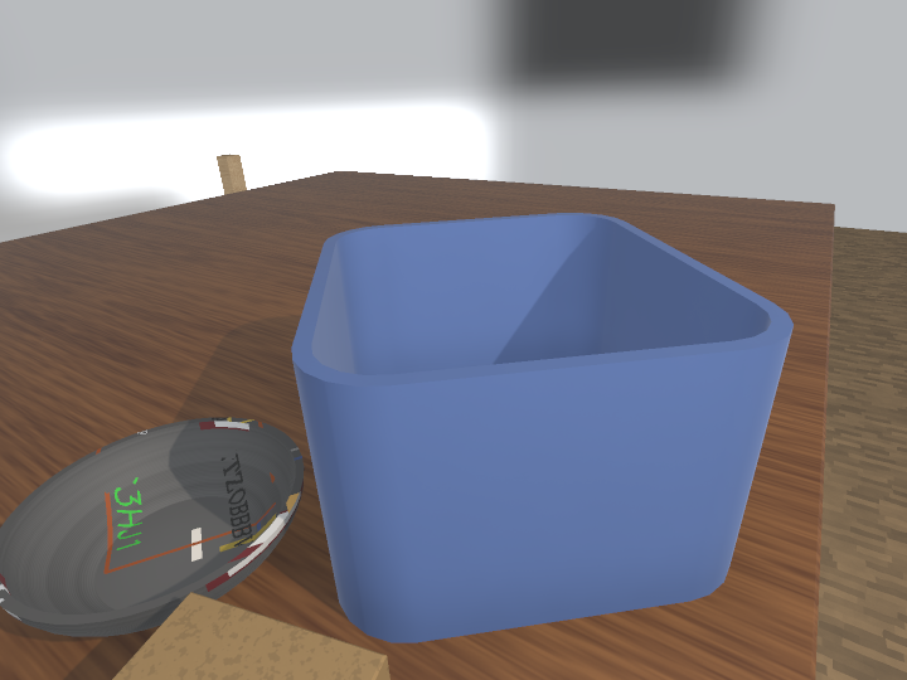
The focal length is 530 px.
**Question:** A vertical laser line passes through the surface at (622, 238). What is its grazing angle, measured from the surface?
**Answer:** 0 degrees

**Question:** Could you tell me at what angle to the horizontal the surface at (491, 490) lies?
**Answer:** 90 degrees

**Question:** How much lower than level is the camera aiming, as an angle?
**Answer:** 26 degrees

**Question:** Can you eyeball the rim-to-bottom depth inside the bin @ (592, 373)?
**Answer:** 11.4 centimeters

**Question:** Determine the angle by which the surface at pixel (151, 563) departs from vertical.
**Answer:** 90 degrees

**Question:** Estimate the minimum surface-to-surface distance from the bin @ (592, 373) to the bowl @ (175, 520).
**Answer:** 1.2 centimeters

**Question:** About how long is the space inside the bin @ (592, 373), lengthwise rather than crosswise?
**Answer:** 19.3 centimeters

